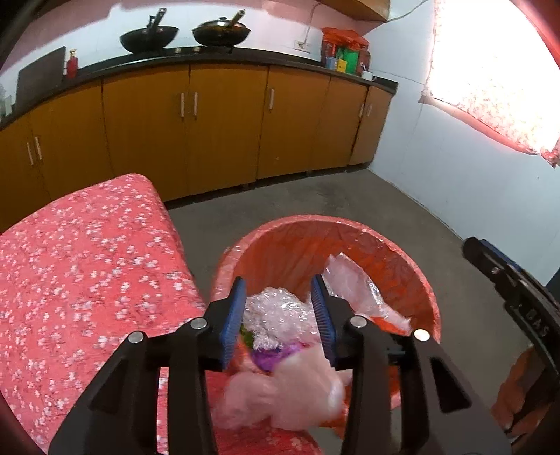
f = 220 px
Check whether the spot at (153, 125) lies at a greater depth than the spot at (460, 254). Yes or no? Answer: No.
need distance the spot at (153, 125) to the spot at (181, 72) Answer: 25.3 centimetres.
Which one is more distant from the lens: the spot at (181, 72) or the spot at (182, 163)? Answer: The spot at (182, 163).
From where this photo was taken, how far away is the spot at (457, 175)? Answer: 114.3 centimetres.
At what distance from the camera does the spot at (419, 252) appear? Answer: 106.1 centimetres.
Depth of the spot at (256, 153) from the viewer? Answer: 111.5 centimetres.
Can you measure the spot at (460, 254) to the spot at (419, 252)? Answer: 44.5 centimetres.
